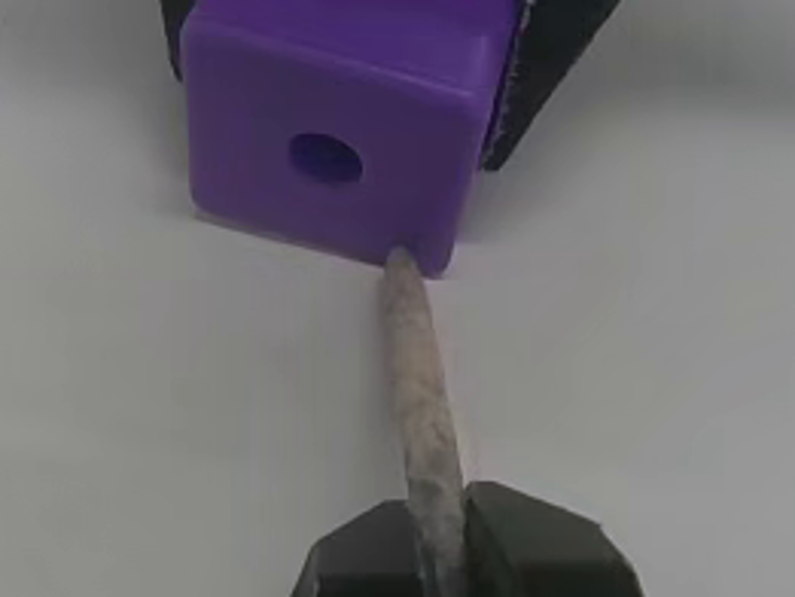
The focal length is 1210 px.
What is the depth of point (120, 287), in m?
0.12
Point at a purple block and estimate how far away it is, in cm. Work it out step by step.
Position in the image: (345, 38)
Endpoints: (195, 9), (495, 89)
Size in the image = √((495 − 195)² + (89 − 9)²) = 310 px
Real size ≈ 2.7 cm
Distance from the camera = focal length × real size / size in the image = 1210 × 2.7 / 310 = 10.5 cm
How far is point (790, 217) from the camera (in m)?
0.13
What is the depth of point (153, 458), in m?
0.12
